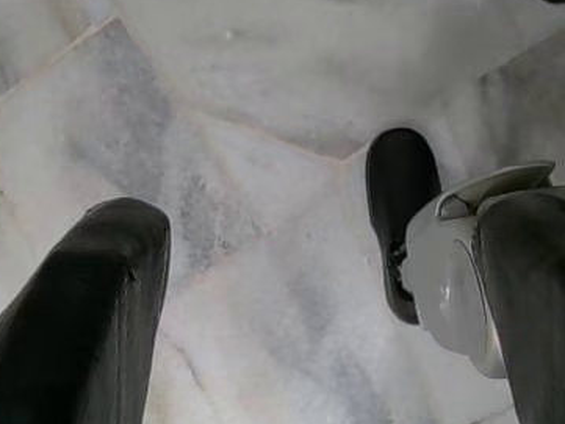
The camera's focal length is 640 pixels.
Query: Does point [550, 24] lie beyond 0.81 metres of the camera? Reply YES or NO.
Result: NO.
